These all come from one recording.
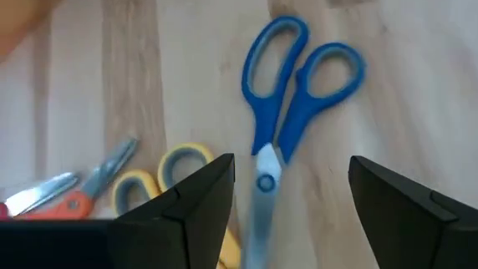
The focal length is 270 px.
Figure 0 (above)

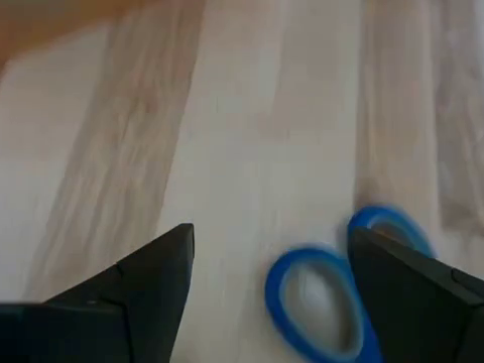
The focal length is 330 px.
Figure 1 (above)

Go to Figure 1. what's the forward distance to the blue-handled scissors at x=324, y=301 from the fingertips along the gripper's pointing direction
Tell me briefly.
Close to 0.8 inches.
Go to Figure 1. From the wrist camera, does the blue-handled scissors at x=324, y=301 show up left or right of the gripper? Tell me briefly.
My answer: right.
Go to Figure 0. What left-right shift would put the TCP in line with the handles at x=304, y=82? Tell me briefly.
Roughly 0.6 inches right for the handles at x=304, y=82.
